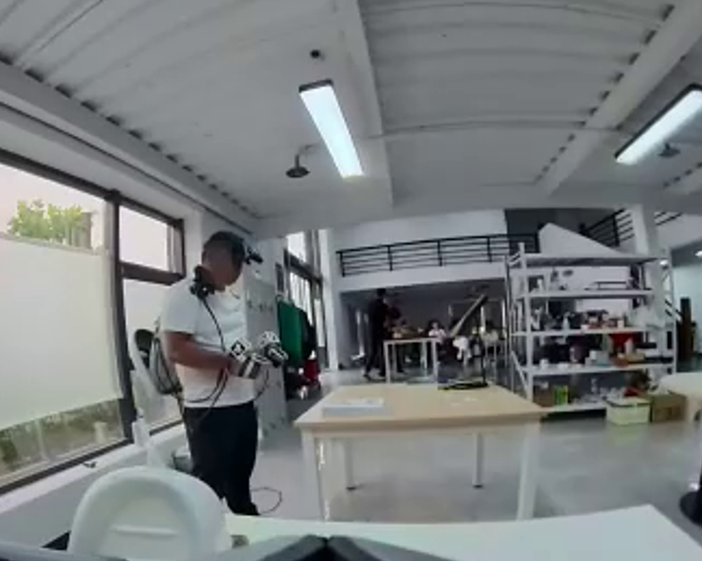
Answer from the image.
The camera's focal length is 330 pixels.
Taking depth into account, the surface at 128,384 and the surface at 300,310 are 2.61 metres apart.
From the viewpoint of this photo, the surface at 128,384 is 2.28 metres away.
Depth comparison of the surface at 196,293 and the surface at 300,310: the farther is the surface at 300,310.
The camera's distance to the surface at 150,163 comes out to 2.56 metres.
